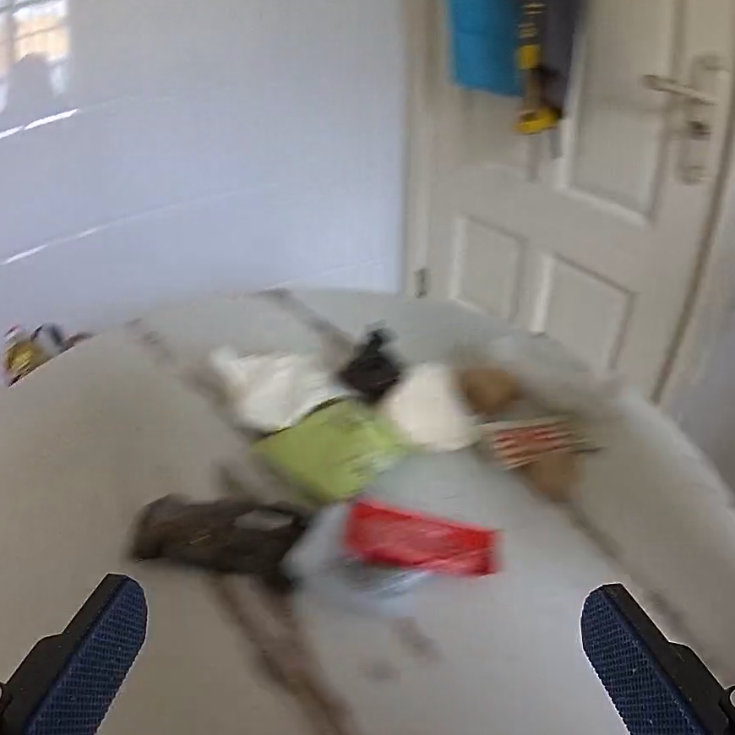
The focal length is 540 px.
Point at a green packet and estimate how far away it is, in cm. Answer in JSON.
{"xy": [329, 454], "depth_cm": 32.1}
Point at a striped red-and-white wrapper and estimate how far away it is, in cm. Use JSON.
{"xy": [532, 441], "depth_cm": 33.9}
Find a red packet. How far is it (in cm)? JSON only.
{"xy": [418, 542], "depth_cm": 26.5}
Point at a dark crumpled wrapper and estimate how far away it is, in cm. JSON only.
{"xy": [215, 534], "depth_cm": 28.1}
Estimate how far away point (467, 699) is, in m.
0.222
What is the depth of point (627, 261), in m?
0.969
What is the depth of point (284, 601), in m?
0.264
